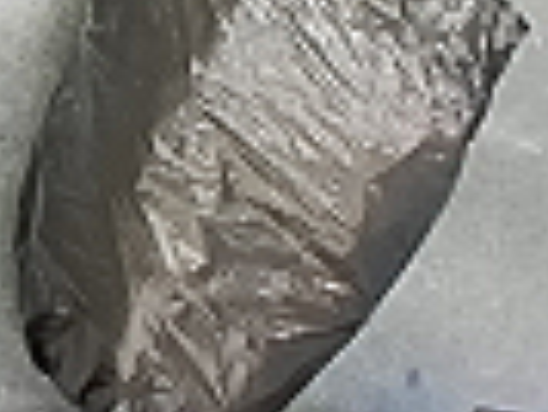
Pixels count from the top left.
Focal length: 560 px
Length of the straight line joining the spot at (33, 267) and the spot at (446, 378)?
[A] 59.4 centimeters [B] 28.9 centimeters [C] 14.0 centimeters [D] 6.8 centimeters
A
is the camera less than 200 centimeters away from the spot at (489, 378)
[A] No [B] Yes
B
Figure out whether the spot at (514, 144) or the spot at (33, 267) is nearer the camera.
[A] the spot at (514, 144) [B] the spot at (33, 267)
B
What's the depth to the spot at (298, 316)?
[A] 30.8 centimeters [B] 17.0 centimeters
A
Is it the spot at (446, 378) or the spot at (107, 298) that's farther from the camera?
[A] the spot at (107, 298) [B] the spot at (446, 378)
B
